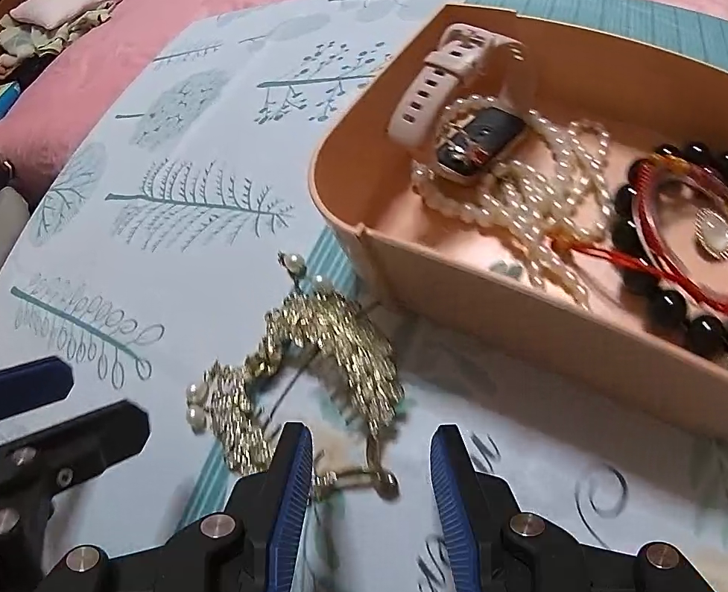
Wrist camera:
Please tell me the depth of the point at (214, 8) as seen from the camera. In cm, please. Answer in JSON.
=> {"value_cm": 73.6}
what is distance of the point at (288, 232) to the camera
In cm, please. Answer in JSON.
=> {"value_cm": 20.0}
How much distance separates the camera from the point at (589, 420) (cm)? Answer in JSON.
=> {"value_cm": 12.7}
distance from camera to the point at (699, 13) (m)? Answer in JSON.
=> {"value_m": 0.203}
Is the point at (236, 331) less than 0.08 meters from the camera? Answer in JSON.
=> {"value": false}
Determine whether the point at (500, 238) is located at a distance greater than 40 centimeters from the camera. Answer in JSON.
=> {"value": false}
